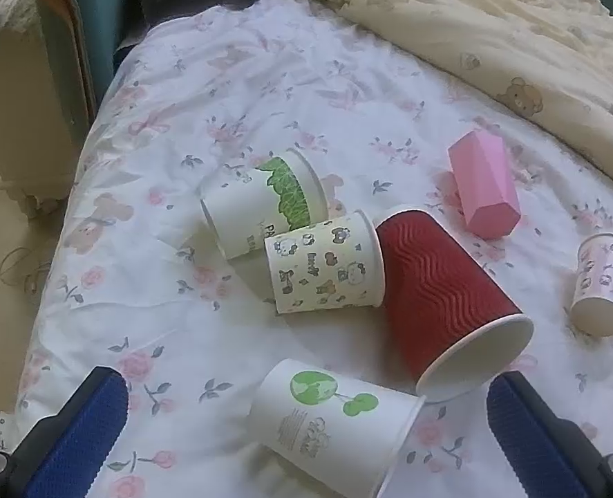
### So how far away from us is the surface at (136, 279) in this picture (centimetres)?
It's roughly 29.6 cm from the lens.

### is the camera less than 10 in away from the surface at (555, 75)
No.

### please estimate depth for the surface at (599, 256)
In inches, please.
Roughly 12.1 in from the viewpoint.

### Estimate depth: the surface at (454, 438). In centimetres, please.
The depth is 25.6 cm.

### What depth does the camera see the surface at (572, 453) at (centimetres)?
Roughly 6.9 cm from the viewpoint.

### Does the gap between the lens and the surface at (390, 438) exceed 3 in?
Yes.

